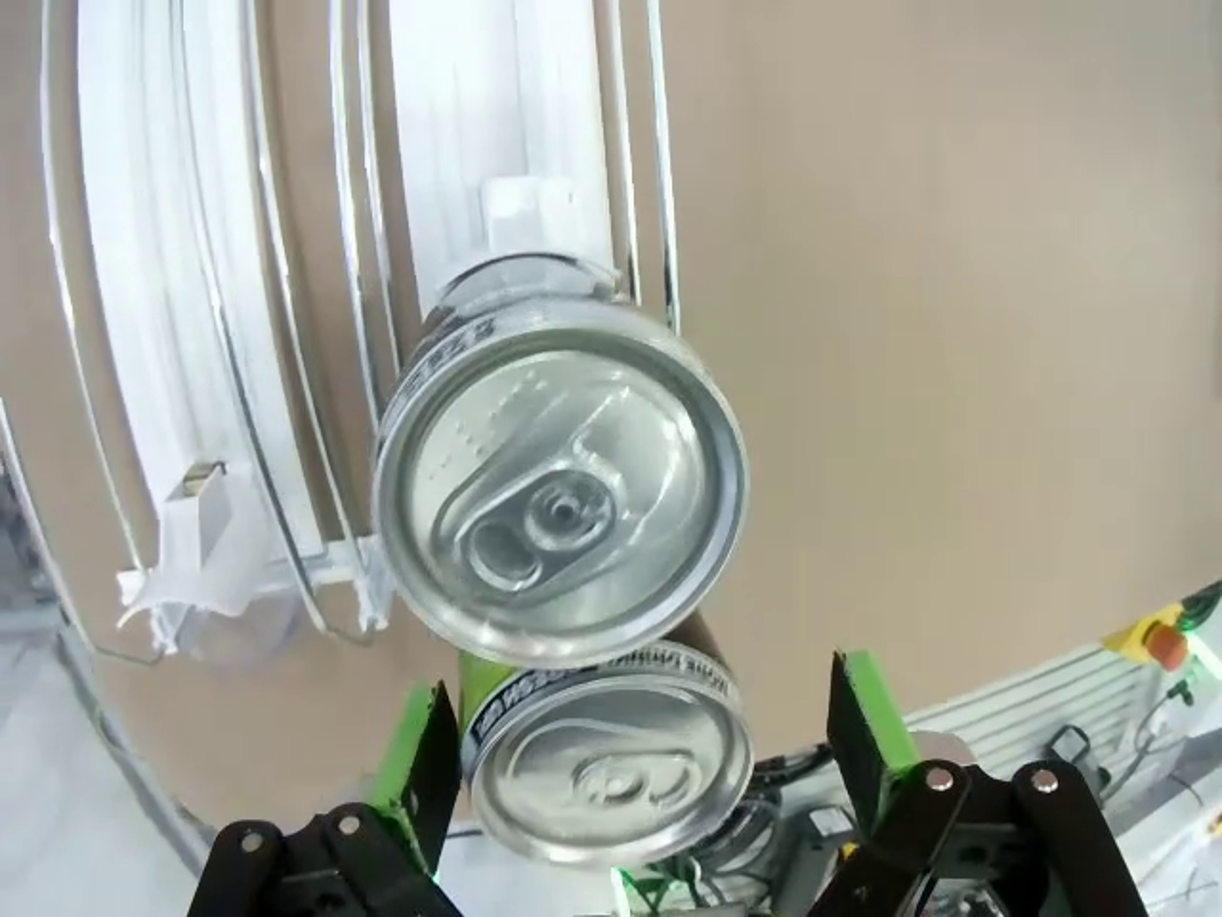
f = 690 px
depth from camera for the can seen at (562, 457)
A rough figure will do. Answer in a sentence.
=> The scene depth at the can seen at (562, 457) is 10 centimeters.
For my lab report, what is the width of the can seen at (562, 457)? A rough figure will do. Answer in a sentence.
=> The can seen at (562, 457) is roughly 6 centimeters across.
